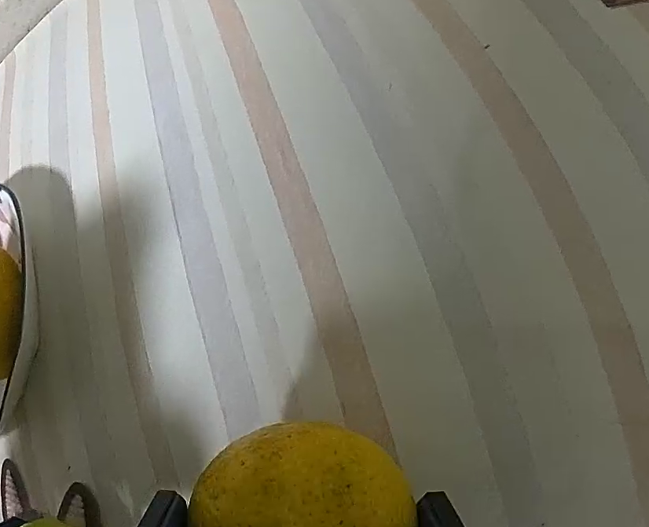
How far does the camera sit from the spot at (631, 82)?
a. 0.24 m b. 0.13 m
b
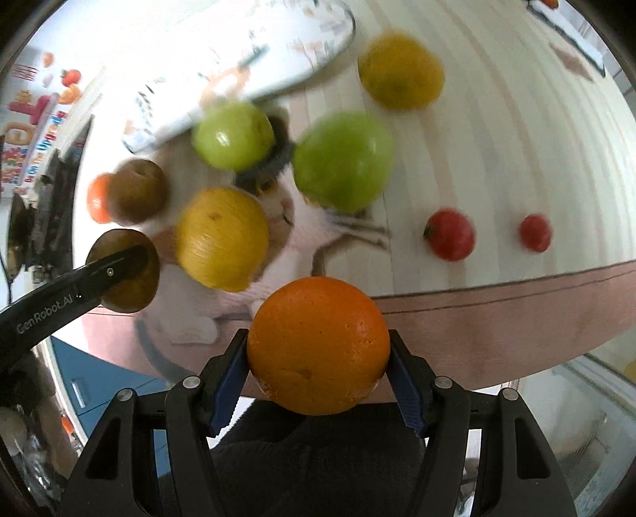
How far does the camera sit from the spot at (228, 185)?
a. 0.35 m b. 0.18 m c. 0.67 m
b
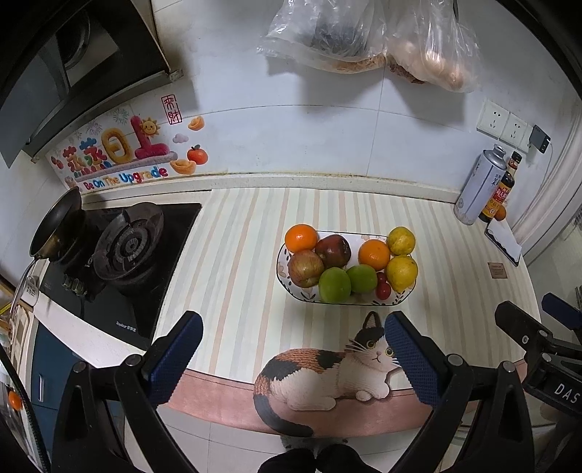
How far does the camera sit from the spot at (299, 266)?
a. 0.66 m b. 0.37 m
b
